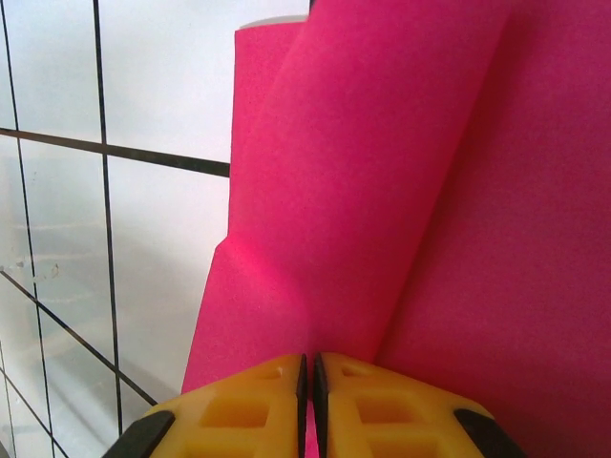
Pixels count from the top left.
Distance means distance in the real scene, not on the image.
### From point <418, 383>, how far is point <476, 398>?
Estimated: 0.011 metres.

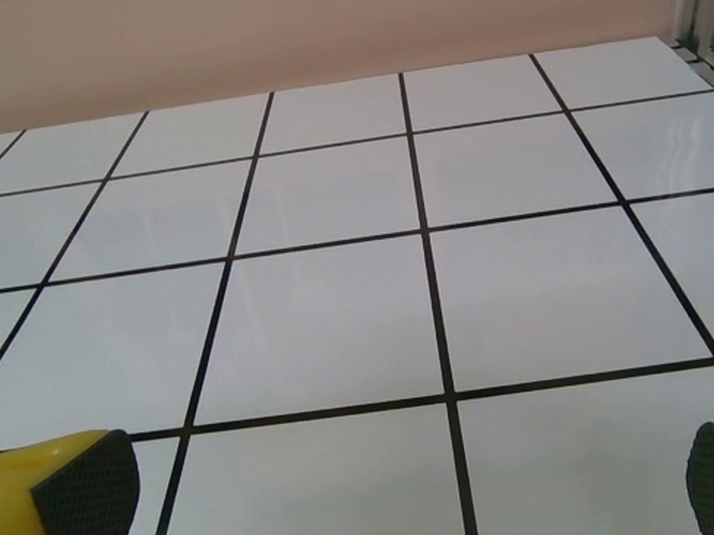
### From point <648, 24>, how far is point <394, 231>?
Estimated: 0.309 metres.

